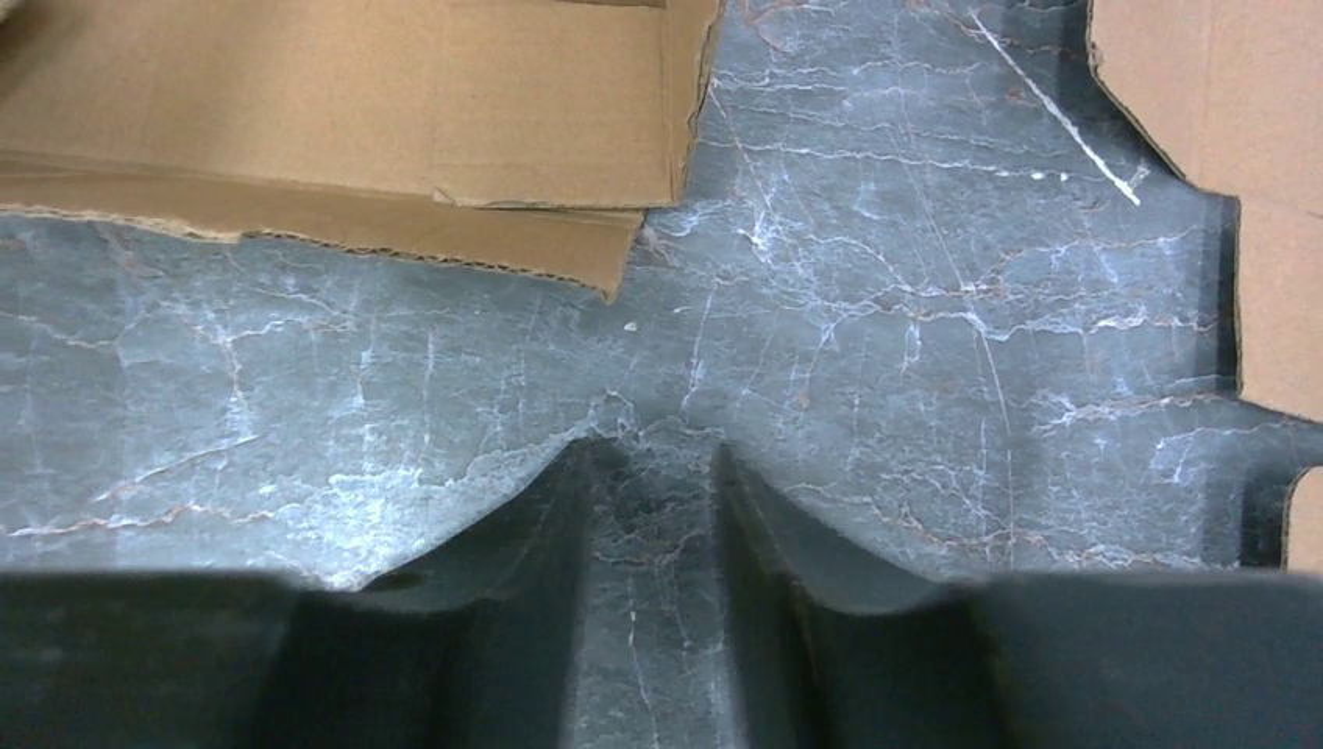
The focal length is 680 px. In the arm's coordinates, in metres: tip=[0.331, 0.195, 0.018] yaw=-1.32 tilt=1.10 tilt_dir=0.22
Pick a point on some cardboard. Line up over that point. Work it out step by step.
Cardboard: at (328, 120)
Spot straight below the gripper: (649, 456)
Offset right in the image ≈ -0.080 m
Offset up in the image ≈ 0.081 m
Image right, in the arm's axes = (cos(yaw), sin(yaw)) = (cos(-1.32), sin(-1.32)) = (0.248, -0.969)
Image up, in the arm's axes = (-sin(yaw), cos(yaw)) = (0.969, 0.248)
Move = offset right × image right + offset up × image up = -0.080 × (0.248, -0.969) + 0.081 × (0.969, 0.248) = (0.059, 0.098) m
New position = tip + move = (0.331, 0.195) + (0.059, 0.098) = (0.390, 0.293) m
Distance to move = √(0.059² + 0.098²) = 0.114 m
Lined up already (within 0.02 m)? 0.114 ≥ 0.02, so no
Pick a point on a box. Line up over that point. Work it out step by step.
Box: at (1205, 63)
Spot straight below the gripper: (649, 456)
Offset right in the image ≈ 0.150 m
Offset up in the image ≈ 0.107 m
Image right, in the arm's axes = (cos(yaw), sin(yaw)) = (cos(-1.32), sin(-1.32)) = (0.248, -0.969)
Image up, in the arm's axes = (-sin(yaw), cos(yaw)) = (0.969, 0.248)
Move = offset right × image right + offset up × image up = 0.150 × (0.248, -0.969) + 0.107 × (0.969, 0.248) = (0.141, -0.119) m
New position = tip + move = (0.331, 0.195) + (0.141, -0.119) = (0.472, 0.076) m
Distance to move = √(0.141² + (-0.119)²) = 0.185 m
Lined up already (within 0.02 m)? 0.185 ≥ 0.02, so no
